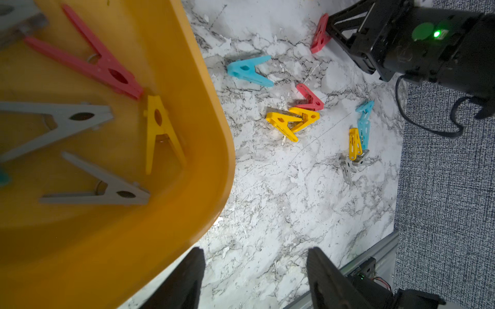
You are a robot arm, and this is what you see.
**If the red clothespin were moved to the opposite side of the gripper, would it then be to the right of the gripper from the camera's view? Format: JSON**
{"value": "no"}

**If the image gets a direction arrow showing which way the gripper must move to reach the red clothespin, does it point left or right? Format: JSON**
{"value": "right"}

